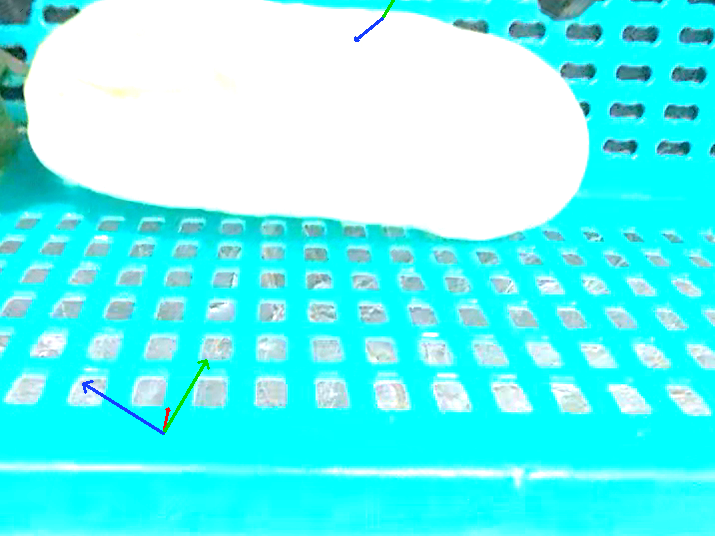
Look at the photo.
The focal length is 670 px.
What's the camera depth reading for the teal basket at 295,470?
About 10.4 centimeters.
